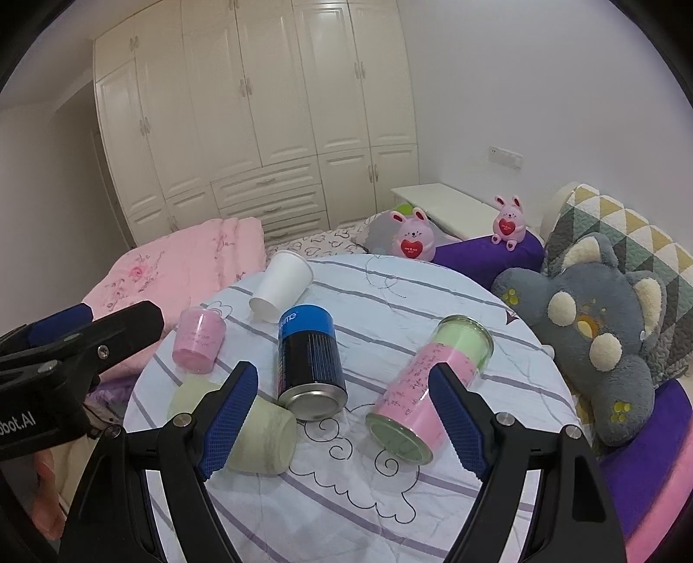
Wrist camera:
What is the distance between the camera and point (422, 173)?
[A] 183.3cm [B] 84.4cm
A
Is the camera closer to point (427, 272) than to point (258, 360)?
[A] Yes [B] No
B
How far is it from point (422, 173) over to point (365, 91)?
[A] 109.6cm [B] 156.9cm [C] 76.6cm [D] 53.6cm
C
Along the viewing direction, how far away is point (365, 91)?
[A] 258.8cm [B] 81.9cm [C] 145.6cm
C
